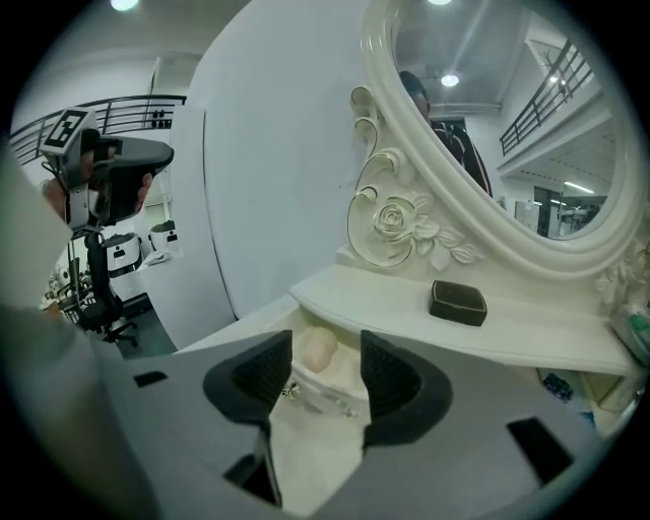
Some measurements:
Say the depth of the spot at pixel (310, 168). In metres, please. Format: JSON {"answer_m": 0.325}
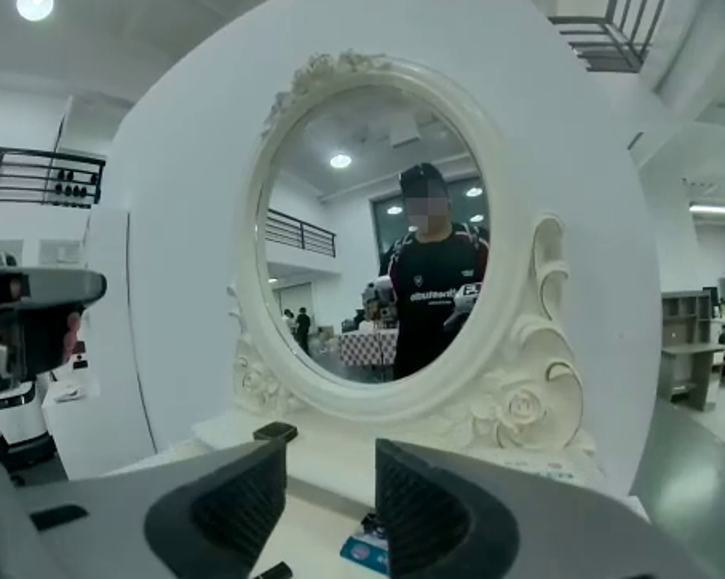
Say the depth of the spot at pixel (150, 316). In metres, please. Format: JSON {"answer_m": 0.877}
